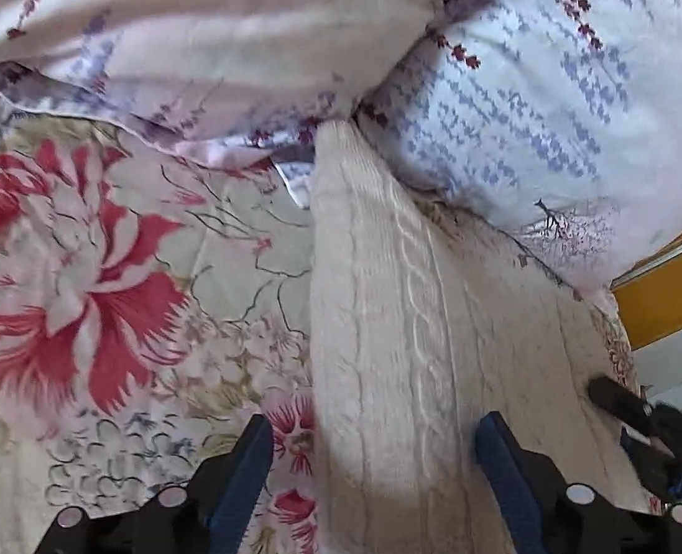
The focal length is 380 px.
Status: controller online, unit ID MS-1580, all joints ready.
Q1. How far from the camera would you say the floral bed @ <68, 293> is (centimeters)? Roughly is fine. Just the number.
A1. 11

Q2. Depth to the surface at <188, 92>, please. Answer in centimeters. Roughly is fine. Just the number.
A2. 14

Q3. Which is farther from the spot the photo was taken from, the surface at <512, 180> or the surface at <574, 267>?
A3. surface at <574, 267>

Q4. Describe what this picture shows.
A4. A cream cable-knit item lies on a floral-patterned bed next to pillows with small blue and red flower prints, with dark gripper fingers at the bottom.

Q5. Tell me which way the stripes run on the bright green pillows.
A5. The pillows aren't green or striped; they are pale with small blue and red floral prints.

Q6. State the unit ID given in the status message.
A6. The unit ID is MS-1580.

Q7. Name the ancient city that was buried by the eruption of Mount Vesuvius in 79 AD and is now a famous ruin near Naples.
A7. Pompeii

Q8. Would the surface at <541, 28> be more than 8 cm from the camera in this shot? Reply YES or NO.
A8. YES.

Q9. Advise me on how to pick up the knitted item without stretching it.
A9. Grip a folded section and lift gently.

